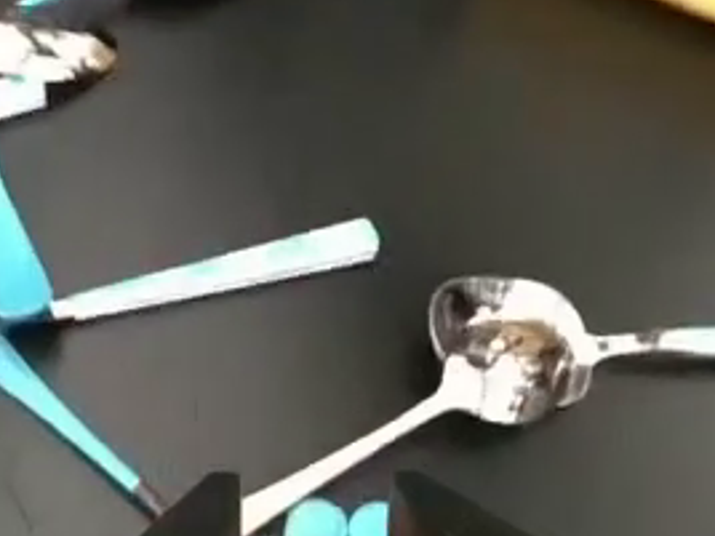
Estimate the distance that separates the surface at (668, 382) and the surface at (273, 257). Answer: 12.9 centimeters
Distance of the surface at (334, 441) from the lens? Answer: 25.0 centimeters
What's the range from the camera to the surface at (137, 129)? Answer: 29.9 centimeters
i need the depth for the surface at (668, 382) Answer: 28.2 centimeters
How far is the surface at (414, 366) from where the picture was taken? Answer: 26.9 centimeters
Camera-to-surface at (273, 257) range? Answer: 27.5 centimeters
From this vantage point, how far off is the surface at (265, 361)? Answer: 26.0 centimeters
Estimate how far the surface at (265, 361) lies from the surface at (137, 129) in the physical scene. Answer: 9.9 centimeters
